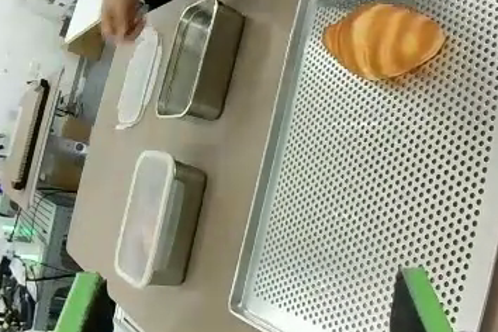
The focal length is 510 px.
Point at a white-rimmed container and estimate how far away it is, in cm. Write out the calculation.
Pixel: (161, 215)
Edge pixels: (145, 286), (174, 159)
Span in the image = √((174 - 145)² + (286 - 159)²) = 130 px
Physical span ≈ 17.4 cm
Depth = focal length × physical span / span in the image = 510 × 17.4 / 130 = 68.3 cm
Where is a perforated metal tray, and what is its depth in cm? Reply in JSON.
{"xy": [386, 175], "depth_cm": 44.0}
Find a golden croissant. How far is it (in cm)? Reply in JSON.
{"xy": [386, 40], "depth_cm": 42.5}
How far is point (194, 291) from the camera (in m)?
0.652
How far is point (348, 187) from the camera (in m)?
0.475
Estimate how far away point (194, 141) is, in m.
0.763
